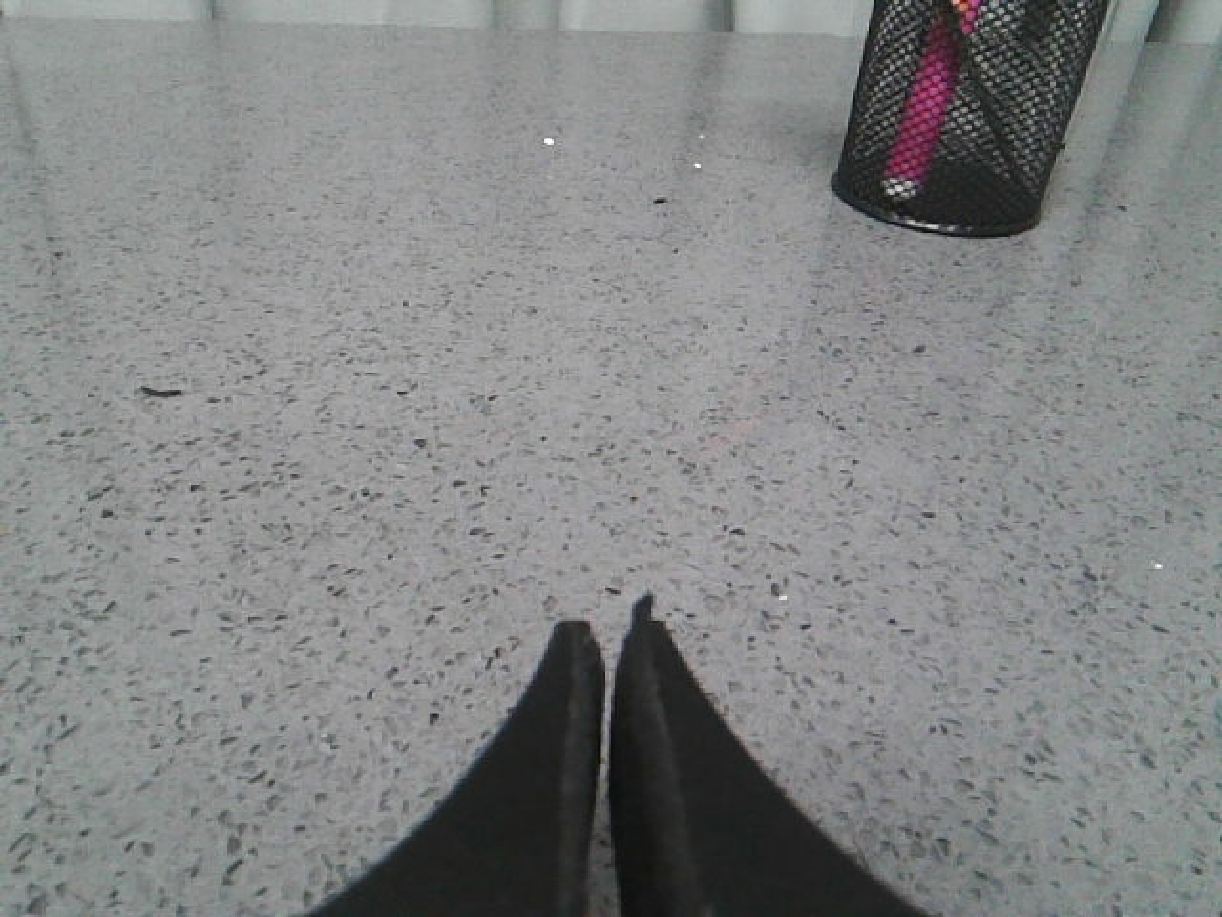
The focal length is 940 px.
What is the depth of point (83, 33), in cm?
49.2
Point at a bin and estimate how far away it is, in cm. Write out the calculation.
Pixel: (965, 115)
Opposite edges: (857, 79), (1065, 127)
Apparent size = sqrt((1065 - 857)^2 + (127 - 79)^2) = 213 px
Actual size ≈ 7.3 cm
Distance from the camera = focal length * actual size / apparent size = 940 * 7.3 / 213 = 32.2 cm
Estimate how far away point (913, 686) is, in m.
0.171
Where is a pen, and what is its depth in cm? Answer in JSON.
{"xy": [927, 106], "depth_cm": 32.9}
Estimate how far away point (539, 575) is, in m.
0.188
